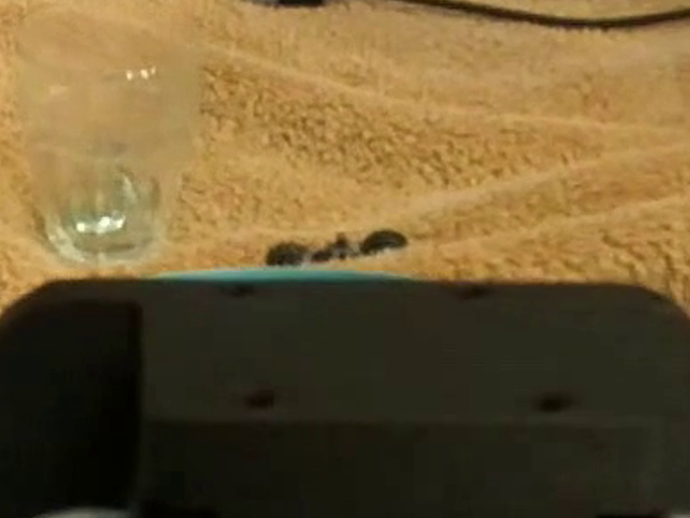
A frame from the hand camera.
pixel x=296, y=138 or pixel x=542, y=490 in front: Pixel x=542, y=490
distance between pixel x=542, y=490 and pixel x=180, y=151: 10 inches
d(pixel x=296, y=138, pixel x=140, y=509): 12 inches
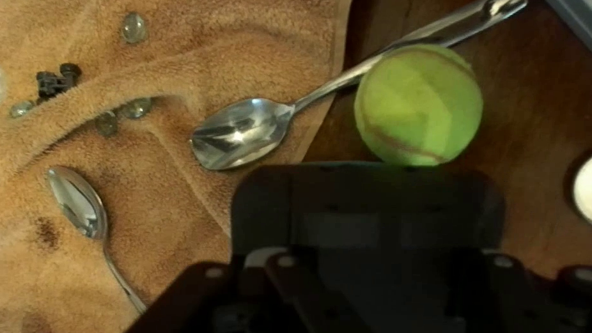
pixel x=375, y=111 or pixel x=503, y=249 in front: Pixel x=375, y=111
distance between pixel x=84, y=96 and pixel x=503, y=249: 11 inches
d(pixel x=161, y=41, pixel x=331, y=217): 9 inches
